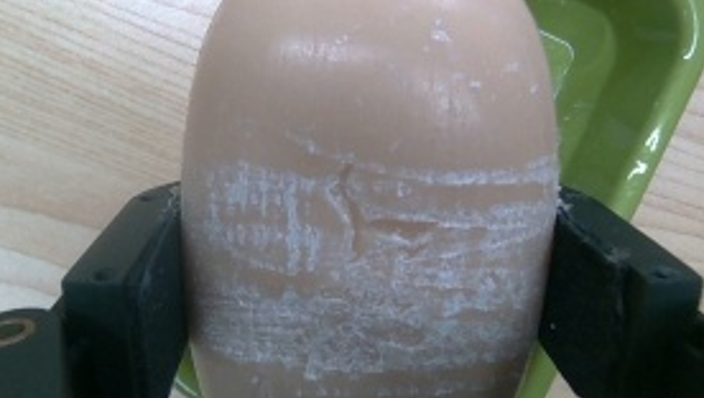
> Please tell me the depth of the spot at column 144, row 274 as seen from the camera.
6.8 cm
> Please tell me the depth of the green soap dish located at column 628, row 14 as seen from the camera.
13.3 cm
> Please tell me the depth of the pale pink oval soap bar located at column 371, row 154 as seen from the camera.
6.9 cm
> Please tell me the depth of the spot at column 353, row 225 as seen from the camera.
7.1 cm
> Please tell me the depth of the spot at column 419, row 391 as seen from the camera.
7.8 cm
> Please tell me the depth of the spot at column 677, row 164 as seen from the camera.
16.5 cm
